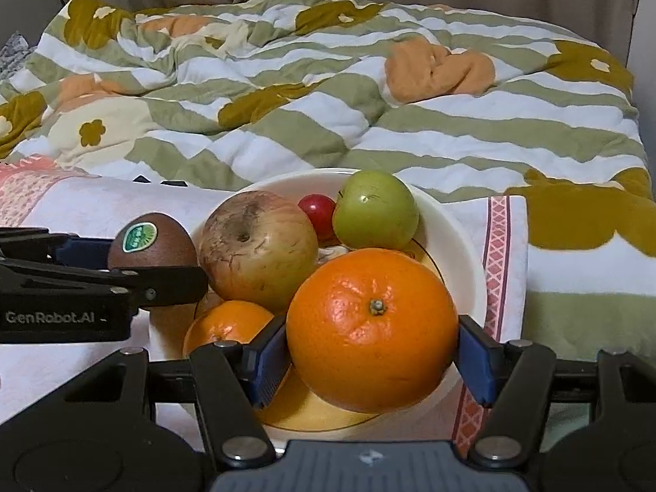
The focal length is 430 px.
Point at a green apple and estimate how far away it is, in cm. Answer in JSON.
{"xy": [374, 210], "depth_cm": 26.1}
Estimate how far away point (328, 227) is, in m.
0.296
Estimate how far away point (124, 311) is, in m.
0.140
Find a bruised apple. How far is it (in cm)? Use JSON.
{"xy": [259, 244], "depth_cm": 23.1}
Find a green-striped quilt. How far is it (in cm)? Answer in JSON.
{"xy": [465, 103], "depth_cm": 76.5}
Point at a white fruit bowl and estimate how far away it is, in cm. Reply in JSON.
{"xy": [445, 244], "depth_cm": 27.7}
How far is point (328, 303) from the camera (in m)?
0.123
